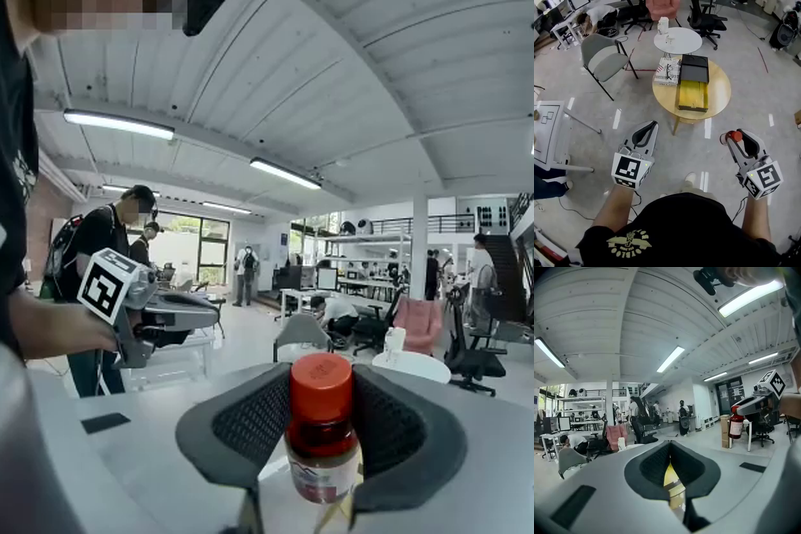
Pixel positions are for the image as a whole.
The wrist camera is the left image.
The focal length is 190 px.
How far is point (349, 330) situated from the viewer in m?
2.859

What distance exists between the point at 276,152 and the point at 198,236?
4.026 meters

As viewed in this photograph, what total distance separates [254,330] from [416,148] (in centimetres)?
392.1

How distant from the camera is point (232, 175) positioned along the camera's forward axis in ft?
12.467

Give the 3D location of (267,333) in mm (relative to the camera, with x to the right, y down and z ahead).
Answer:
(-20, 1252, 3640)

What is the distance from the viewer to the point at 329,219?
5231 mm

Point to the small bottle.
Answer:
[323,448]

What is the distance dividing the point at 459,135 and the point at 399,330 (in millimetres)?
2328

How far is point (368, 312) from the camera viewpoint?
9.101ft

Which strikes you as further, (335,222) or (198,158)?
(335,222)

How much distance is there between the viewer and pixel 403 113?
1.206 m

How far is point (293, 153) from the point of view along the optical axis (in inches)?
107.33

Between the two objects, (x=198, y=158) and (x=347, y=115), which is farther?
(x=198, y=158)

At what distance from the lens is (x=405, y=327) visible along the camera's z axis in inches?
86.34

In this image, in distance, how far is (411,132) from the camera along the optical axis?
138.2 cm

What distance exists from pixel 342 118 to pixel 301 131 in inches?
21.65

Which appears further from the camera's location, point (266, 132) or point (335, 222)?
point (335, 222)

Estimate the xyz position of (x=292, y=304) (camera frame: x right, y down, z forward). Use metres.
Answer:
(0.520, 0.818, 4.139)
